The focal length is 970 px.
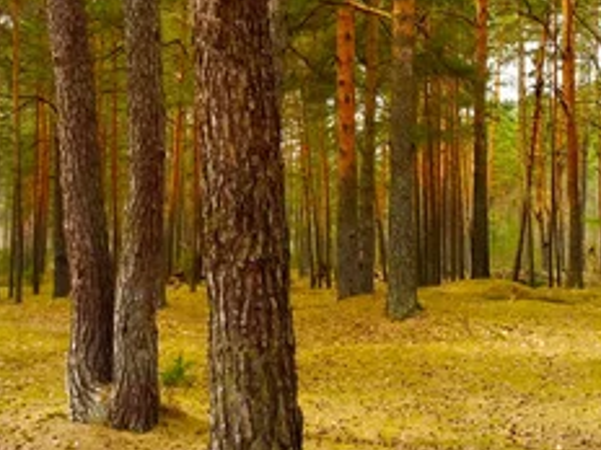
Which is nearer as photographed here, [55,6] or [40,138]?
[55,6]

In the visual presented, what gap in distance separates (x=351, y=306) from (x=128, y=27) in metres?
9.07

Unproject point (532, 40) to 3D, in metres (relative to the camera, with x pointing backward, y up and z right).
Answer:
(-30.43, 5.89, 7.37)

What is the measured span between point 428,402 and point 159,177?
387 centimetres

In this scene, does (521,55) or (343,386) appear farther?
(521,55)

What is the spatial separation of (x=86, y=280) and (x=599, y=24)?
28.1m

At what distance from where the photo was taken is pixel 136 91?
25.8ft

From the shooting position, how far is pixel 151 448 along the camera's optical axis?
25.1 feet

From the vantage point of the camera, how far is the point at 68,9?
8.33 meters

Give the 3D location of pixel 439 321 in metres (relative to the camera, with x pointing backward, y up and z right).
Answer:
(-14.53, -1.41, 2.04)

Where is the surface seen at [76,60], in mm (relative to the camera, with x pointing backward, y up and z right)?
(-8353, 1441, -1964)

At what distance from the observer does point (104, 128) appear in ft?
106

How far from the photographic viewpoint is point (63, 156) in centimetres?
844

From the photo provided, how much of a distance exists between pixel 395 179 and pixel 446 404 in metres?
5.73

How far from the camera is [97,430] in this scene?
8.04 metres

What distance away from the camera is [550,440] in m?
8.45

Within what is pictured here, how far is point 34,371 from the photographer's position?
1123 cm

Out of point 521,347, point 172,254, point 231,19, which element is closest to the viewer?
point 231,19

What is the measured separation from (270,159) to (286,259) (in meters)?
0.45

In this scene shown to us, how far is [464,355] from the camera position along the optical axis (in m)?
12.4

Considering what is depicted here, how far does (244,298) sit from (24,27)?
60.9 ft

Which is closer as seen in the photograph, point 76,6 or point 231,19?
point 231,19

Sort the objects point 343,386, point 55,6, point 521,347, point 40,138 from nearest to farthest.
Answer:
1. point 55,6
2. point 343,386
3. point 521,347
4. point 40,138
